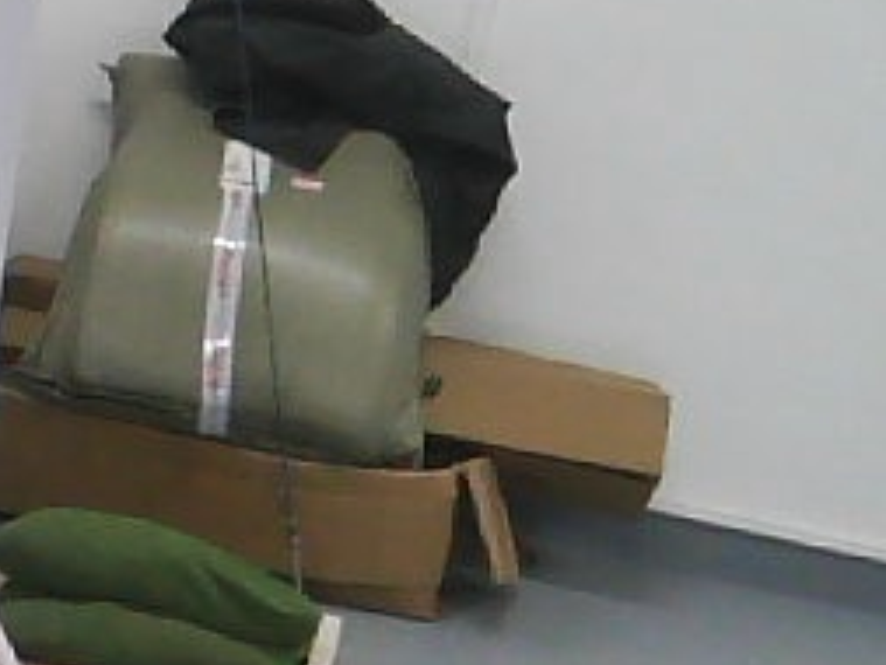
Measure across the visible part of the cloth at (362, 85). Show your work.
Physical span ≈ 29.2 cm
Edges: (298, 165), (406, 33)
Span in the image = √((406 - 298)² + (165 - 33)²) = 171 px
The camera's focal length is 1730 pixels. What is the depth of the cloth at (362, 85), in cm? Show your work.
Distance from the camera = focal length · physical span / span in the image = 1730 · 29.2 / 171 = 295.4 cm
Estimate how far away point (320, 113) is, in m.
2.88
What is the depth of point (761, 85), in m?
3.04
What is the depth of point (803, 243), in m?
3.12
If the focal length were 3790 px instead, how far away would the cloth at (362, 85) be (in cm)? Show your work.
Distance from the camera = focal length · physical span / span in the image = 3790 · 29.2 / 171 = 647.2 cm
